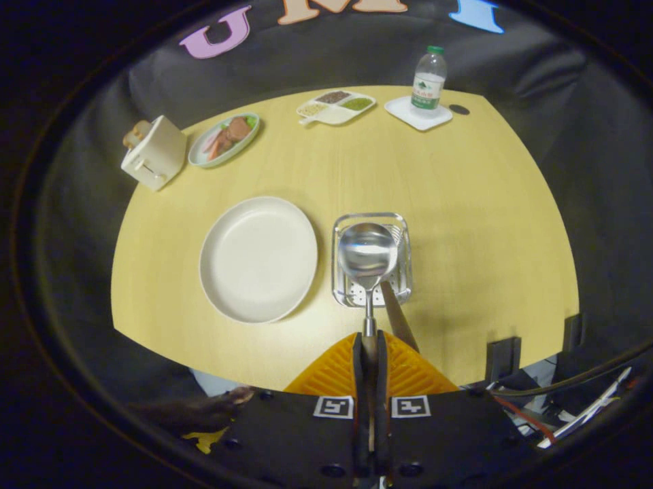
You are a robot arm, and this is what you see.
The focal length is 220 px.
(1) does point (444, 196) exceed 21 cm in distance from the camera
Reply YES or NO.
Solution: YES.
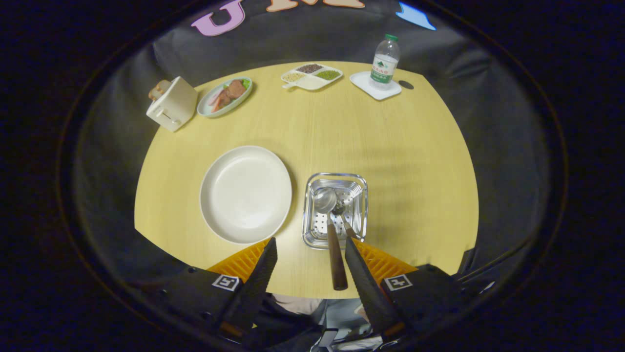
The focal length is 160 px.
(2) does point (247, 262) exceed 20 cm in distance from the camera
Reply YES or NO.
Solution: NO.
